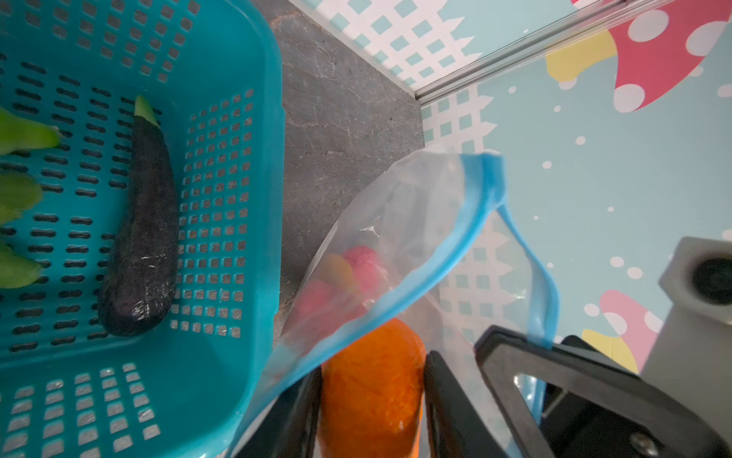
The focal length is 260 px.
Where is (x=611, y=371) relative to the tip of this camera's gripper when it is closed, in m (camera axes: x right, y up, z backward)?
(0.102, -0.008, -0.014)

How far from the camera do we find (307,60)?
1.175 ft

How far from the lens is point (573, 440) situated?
115mm

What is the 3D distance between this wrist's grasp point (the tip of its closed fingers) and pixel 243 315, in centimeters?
10.7

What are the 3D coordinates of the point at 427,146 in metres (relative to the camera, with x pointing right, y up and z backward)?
(0.153, 0.188, -0.689)

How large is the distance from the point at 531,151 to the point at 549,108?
84mm

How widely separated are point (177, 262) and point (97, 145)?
0.094 metres

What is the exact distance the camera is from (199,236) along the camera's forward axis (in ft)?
0.638

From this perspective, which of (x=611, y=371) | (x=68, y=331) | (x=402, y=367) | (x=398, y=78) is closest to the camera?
(x=402, y=367)

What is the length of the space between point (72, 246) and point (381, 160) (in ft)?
1.300

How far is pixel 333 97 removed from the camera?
1.287 ft

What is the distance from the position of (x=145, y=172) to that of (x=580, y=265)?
2.125 feet

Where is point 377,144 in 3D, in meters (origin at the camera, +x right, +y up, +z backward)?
(0.013, 0.132, -0.474)

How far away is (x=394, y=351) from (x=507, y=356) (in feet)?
0.190

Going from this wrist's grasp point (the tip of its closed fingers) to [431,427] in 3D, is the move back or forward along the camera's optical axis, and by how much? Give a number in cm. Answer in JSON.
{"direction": "back", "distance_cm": 2.7}

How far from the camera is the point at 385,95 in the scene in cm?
51.4

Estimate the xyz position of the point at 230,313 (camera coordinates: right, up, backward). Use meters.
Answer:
(-0.094, -0.057, -0.170)

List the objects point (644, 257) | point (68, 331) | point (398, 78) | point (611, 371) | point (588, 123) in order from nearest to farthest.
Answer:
point (611, 371) → point (68, 331) → point (644, 257) → point (588, 123) → point (398, 78)

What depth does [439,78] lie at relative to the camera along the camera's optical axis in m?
0.628

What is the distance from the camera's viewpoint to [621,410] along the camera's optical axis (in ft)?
0.325

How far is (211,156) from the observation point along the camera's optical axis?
0.201 m

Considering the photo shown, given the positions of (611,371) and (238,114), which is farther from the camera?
(238,114)

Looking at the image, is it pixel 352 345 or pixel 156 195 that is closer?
pixel 352 345

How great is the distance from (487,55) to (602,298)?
510mm

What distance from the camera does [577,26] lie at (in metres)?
0.477

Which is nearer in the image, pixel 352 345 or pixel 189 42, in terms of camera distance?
pixel 352 345

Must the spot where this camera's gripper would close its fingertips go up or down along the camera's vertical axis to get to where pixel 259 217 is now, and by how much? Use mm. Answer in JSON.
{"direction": "up", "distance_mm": 53}
